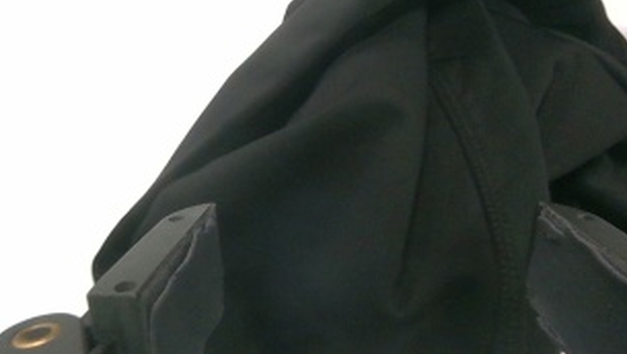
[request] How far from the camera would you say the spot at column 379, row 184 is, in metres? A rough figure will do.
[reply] 0.11 metres
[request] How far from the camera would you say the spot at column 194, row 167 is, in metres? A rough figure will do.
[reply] 0.13 metres
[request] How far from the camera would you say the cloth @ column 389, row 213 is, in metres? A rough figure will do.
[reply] 0.11 metres
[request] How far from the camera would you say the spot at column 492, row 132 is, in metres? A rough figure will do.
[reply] 0.11 metres
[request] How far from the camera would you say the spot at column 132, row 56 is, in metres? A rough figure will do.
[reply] 0.21 metres
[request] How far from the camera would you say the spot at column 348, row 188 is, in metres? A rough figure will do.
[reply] 0.11 metres
